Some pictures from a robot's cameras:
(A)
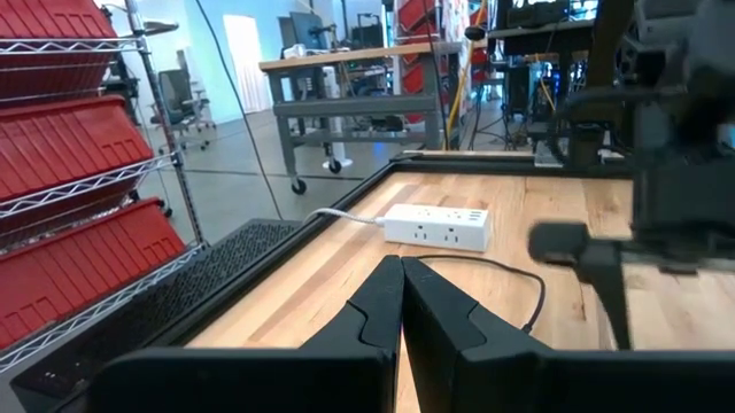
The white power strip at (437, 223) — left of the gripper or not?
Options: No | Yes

No

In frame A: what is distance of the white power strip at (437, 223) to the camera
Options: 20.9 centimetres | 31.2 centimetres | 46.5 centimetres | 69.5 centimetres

46.5 centimetres

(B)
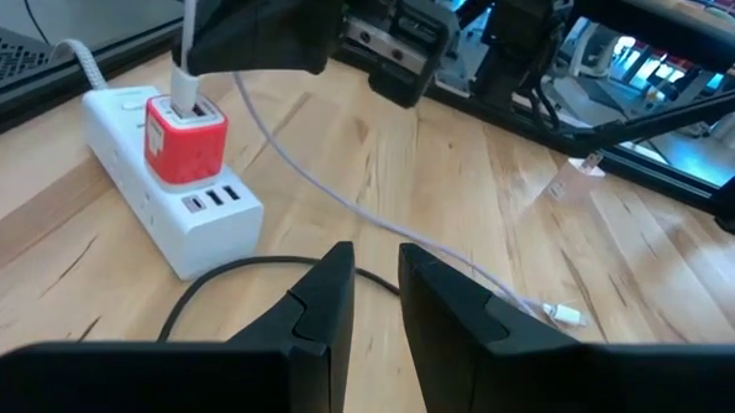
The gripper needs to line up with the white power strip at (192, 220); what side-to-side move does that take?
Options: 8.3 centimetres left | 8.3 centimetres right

8.3 centimetres left

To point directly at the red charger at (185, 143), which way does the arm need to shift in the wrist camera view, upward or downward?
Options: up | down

up

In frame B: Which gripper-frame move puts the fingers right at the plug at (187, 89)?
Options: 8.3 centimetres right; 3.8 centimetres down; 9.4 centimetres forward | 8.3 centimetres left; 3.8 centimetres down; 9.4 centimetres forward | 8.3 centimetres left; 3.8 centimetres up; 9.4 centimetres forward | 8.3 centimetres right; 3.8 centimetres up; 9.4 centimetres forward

8.3 centimetres left; 3.8 centimetres up; 9.4 centimetres forward

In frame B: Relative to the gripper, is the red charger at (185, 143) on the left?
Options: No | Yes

Yes

